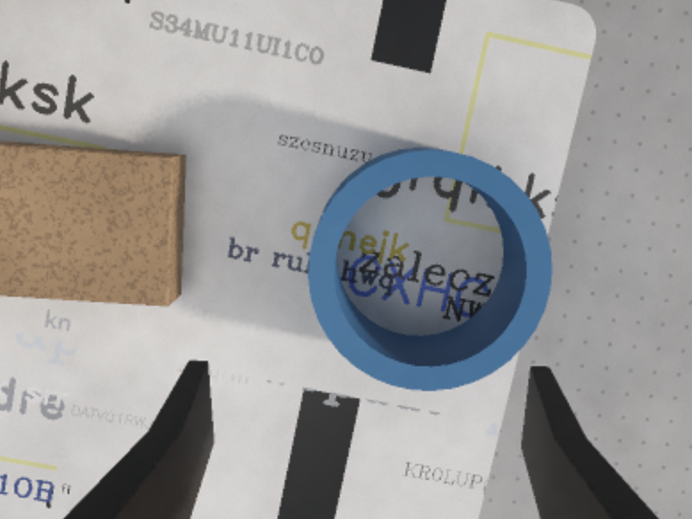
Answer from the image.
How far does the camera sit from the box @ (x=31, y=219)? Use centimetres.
32.5 cm.
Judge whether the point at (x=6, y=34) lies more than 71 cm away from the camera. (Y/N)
N.
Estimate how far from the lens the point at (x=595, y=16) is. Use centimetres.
33.7 cm.
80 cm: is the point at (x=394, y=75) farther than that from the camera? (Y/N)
N.
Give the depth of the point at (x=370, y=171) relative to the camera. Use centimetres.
29.9 cm.
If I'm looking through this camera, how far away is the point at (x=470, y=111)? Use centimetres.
34.2 cm.
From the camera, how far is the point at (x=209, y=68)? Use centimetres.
34.0 cm.
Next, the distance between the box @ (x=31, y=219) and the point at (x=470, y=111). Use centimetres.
19.1 cm.
